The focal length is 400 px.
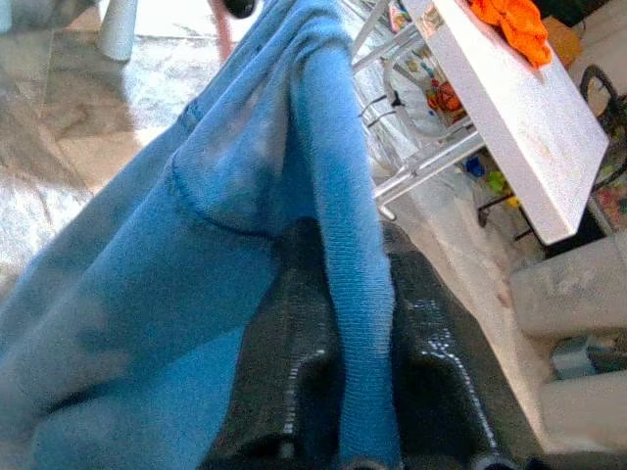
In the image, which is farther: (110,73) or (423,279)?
(110,73)

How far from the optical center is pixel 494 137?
1.923 feet

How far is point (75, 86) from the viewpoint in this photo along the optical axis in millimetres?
966

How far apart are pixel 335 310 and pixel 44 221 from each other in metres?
0.934

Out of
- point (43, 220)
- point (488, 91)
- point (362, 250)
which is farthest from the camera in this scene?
point (43, 220)

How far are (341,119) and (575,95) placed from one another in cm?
117.9

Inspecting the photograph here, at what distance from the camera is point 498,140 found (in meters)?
0.583

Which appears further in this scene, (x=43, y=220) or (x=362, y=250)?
(x=43, y=220)

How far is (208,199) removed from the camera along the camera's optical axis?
0.091 metres

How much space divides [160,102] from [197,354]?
3.716 ft

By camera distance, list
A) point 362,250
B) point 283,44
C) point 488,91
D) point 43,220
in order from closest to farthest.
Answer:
point 362,250 → point 283,44 → point 488,91 → point 43,220

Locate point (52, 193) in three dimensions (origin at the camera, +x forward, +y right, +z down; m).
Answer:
(0.846, -0.551, -0.076)

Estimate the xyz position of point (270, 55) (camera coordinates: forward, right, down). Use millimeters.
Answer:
(93, -10, -40)

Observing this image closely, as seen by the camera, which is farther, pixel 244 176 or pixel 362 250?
pixel 244 176

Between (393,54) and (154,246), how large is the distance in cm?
112.4

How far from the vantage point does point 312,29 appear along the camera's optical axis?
3.34 inches

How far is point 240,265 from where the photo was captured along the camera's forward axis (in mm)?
99

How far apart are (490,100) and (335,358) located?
1.992 feet

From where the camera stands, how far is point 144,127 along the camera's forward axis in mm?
1033

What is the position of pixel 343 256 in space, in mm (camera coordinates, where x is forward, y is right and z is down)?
(65, 5, 4)

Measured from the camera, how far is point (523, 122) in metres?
0.613

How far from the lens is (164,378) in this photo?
10.7cm

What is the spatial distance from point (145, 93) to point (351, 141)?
1.160 metres
